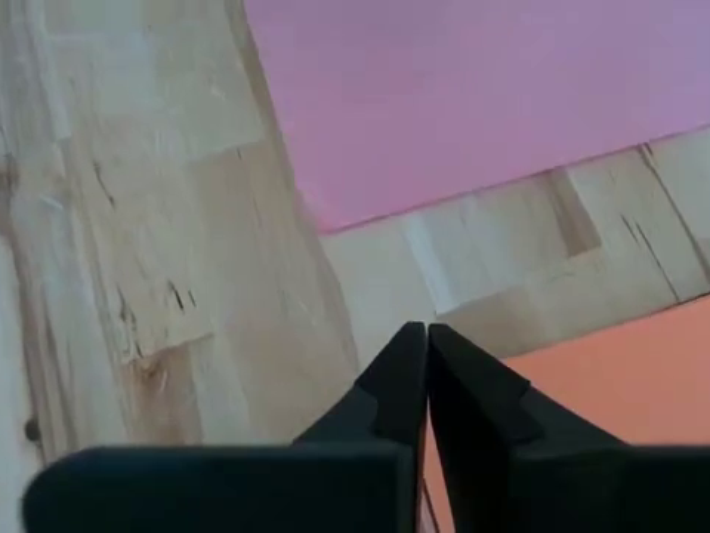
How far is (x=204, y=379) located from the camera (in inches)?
8.03

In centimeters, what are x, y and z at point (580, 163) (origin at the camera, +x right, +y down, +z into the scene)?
(11.3, -5.1, 23.1)

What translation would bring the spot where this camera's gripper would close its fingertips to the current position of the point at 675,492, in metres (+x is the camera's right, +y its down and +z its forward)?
(0.005, -0.002, -0.075)

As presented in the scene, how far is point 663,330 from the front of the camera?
206 mm

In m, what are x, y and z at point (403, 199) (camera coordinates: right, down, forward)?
(0.023, -0.032, 0.226)

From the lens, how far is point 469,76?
24.6 cm

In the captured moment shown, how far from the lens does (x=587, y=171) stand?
230 mm

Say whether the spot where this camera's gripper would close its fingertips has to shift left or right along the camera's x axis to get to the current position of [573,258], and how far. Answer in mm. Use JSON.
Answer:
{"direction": "right", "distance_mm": 84}

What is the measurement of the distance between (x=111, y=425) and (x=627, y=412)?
0.707 feet

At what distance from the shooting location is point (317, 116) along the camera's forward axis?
0.240 m

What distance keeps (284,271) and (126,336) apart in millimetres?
72

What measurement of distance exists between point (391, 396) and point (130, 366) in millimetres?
171

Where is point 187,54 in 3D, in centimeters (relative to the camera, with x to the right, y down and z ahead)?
(-8.6, -10.9, 25.2)

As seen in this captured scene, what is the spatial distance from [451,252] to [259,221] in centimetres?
9.0

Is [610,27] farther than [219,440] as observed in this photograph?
Yes

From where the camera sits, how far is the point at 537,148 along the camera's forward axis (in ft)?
0.767

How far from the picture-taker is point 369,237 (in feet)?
0.726

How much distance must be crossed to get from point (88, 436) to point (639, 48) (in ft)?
1.077

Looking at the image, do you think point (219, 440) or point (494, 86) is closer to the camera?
point (219, 440)

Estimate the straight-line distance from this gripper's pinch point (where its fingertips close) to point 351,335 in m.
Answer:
0.103

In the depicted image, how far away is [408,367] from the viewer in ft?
0.257

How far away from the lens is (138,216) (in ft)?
0.740

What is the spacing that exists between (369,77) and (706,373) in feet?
0.697

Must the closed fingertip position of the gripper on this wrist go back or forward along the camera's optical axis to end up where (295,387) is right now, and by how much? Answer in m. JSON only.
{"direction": "forward", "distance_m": 0.094}

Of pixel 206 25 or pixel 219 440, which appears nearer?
pixel 219 440
